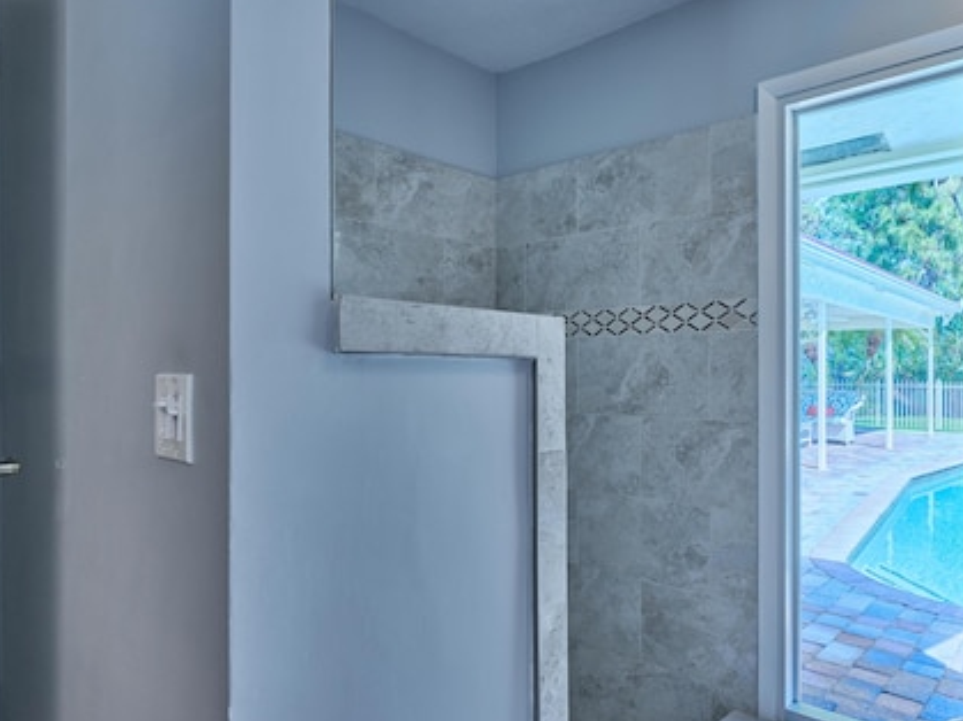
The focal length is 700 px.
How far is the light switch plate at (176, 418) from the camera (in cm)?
101.0
